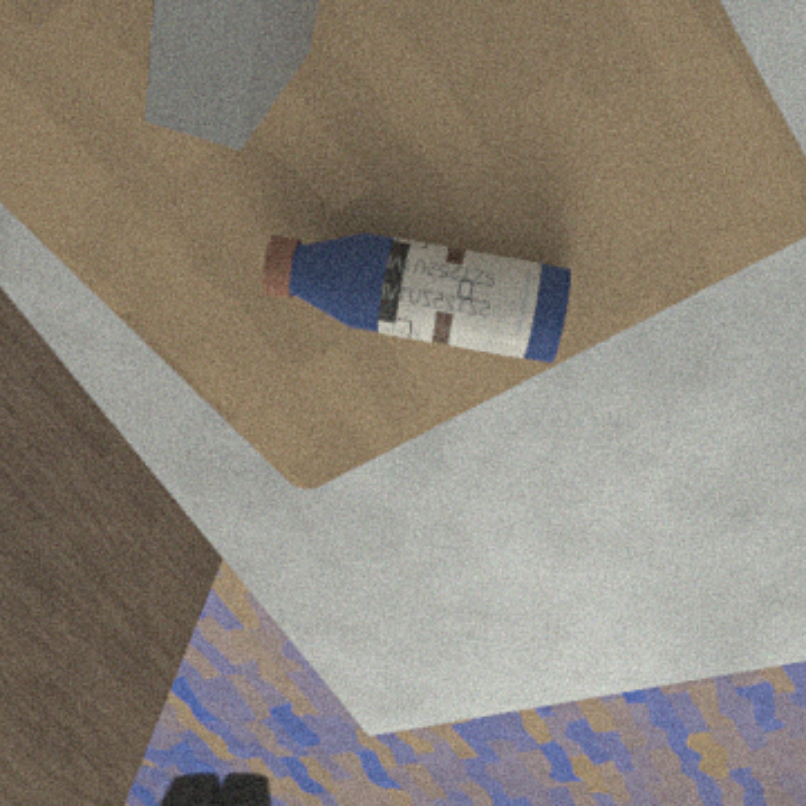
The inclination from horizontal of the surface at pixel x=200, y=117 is 0°.
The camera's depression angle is 52°.
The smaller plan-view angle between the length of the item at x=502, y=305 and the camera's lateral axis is 6°.
